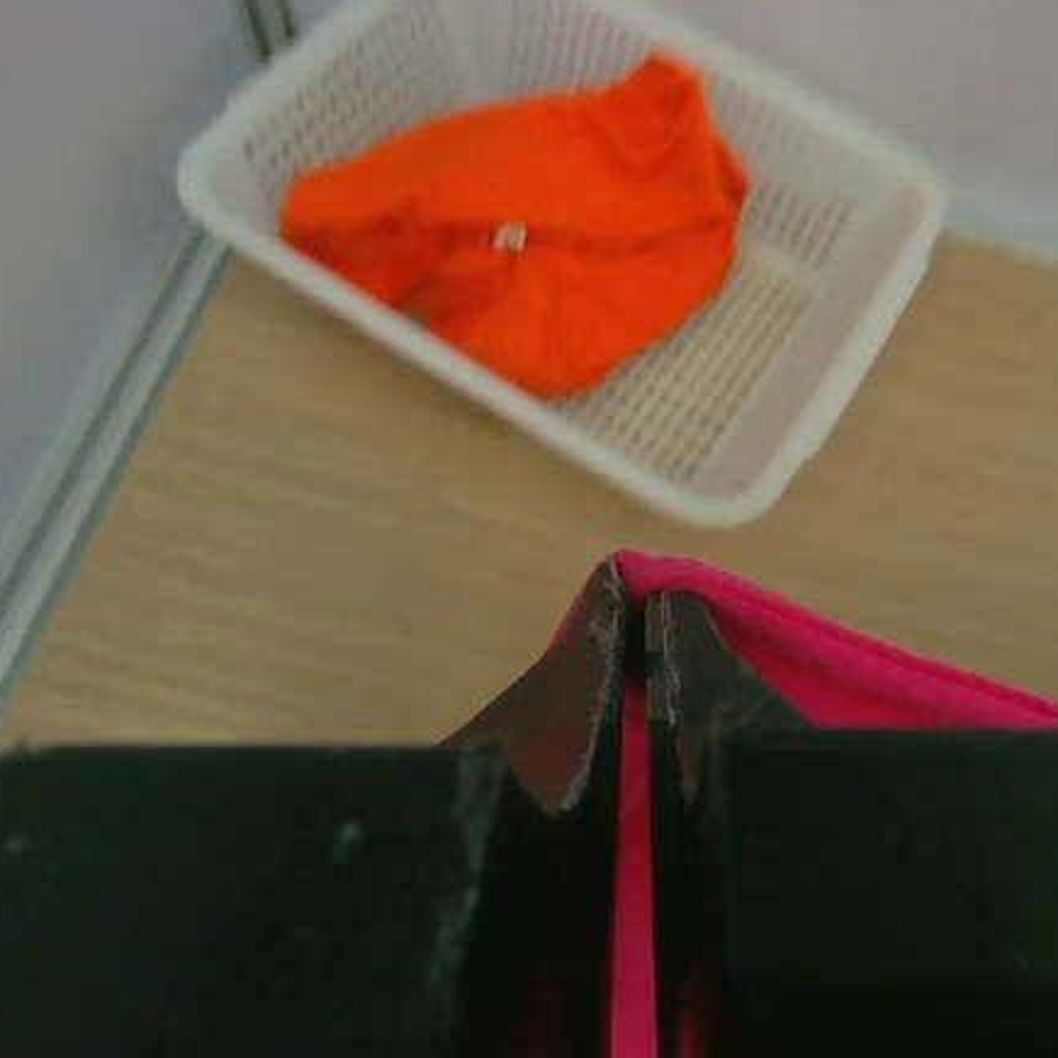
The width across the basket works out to 35.5 centimetres.
